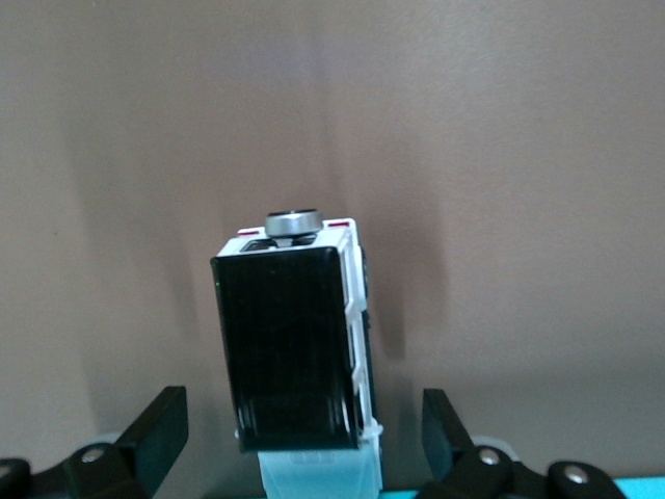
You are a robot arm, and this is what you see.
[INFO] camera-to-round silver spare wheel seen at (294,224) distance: 12.4 centimetres
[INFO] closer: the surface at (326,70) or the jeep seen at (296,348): the jeep seen at (296,348)
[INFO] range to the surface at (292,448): 12.4 centimetres
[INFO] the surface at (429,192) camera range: 15.6 centimetres
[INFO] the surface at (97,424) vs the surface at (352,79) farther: the surface at (97,424)
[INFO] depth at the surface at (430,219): 15.7 centimetres
